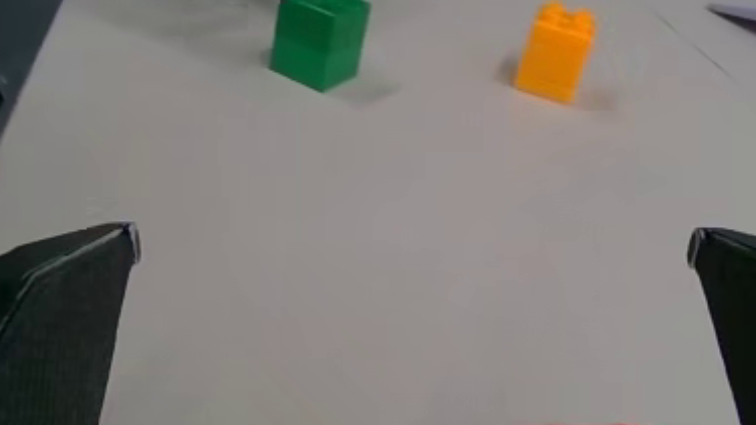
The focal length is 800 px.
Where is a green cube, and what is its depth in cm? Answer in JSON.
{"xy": [321, 27], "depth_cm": 34.1}
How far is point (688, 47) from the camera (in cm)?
50.8
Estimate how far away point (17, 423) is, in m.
0.067
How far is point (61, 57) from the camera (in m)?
0.331
